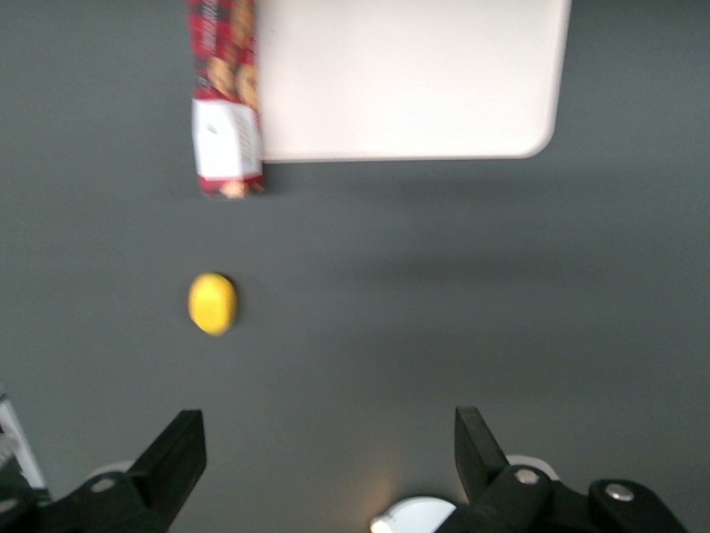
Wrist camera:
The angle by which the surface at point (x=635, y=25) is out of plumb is 90 degrees.
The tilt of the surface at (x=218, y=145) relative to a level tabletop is 1 degree.
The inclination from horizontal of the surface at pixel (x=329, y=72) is 1 degree.
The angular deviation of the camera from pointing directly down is 22 degrees.
